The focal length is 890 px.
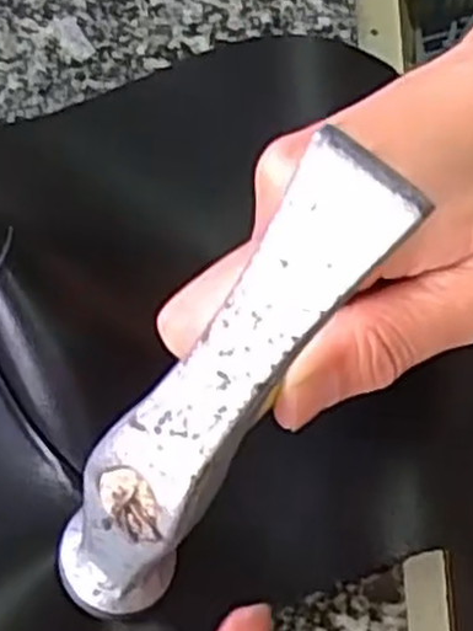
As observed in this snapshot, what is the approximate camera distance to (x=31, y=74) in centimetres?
30.3

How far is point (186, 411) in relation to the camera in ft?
0.55

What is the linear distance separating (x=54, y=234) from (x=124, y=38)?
9.7cm

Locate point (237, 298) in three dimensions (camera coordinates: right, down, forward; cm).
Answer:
(0.0, -0.3, 16.0)

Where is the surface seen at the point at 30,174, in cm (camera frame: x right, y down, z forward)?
(-6.1, -4.2, 25.6)

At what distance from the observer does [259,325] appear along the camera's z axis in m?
0.16

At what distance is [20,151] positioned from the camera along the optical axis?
25.9cm

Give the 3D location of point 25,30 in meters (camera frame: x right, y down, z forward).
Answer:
(-0.077, -0.103, 0.310)

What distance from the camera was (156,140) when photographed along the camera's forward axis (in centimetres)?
28.1

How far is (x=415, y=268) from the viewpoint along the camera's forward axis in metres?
0.21

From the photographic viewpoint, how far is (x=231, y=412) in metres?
0.16

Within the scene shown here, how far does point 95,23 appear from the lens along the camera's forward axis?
0.31 metres

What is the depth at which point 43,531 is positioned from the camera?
238 millimetres
